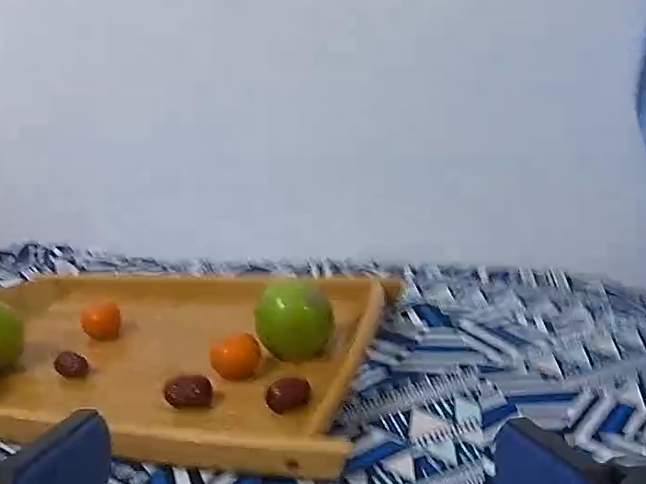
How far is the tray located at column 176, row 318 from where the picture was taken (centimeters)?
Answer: approximately 58.1 centimeters
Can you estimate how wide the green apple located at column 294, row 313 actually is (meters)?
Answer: approximately 0.056 meters
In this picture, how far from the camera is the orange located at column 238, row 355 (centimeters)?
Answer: approximately 45.8 centimeters
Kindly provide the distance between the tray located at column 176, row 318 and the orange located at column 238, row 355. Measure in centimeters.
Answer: approximately 13.9 centimeters
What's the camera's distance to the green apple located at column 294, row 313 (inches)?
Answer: approximately 18.6 inches
